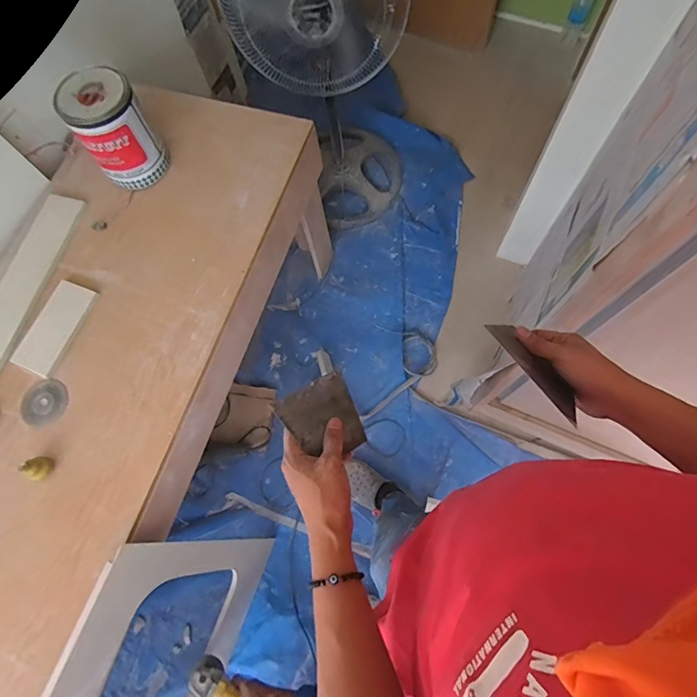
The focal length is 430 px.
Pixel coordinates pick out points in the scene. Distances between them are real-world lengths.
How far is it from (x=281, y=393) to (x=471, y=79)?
143.1 centimetres

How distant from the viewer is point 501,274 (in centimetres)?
171.7

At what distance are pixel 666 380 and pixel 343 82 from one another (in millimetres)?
1098

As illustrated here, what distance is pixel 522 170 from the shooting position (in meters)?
1.81

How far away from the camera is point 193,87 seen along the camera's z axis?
1503 millimetres

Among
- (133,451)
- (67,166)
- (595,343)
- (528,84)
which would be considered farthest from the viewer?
(528,84)

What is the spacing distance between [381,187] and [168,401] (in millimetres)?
1233

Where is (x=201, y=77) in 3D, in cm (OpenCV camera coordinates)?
(-50.0, -92.3, 147.6)

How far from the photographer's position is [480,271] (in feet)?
5.70

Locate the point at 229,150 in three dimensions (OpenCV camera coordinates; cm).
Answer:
(-30.2, -50.2, 109.7)

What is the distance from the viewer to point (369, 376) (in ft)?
5.04

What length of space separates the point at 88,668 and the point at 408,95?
7.049 ft

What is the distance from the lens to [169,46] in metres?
1.38

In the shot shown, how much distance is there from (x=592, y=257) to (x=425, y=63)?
1423mm

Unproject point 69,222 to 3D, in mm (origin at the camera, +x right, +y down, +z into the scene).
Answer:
(-676, -305, 1050)

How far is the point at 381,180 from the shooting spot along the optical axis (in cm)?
174.1

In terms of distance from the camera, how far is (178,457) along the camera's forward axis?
95.7 centimetres

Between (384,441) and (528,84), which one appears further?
(528,84)

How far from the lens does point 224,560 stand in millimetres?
1187

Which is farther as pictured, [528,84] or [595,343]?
[528,84]

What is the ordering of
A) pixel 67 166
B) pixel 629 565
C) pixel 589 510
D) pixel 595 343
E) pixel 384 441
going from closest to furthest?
1. pixel 629 565
2. pixel 589 510
3. pixel 595 343
4. pixel 67 166
5. pixel 384 441

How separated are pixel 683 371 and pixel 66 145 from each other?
1.42 m

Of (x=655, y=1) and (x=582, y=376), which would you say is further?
(x=655, y=1)
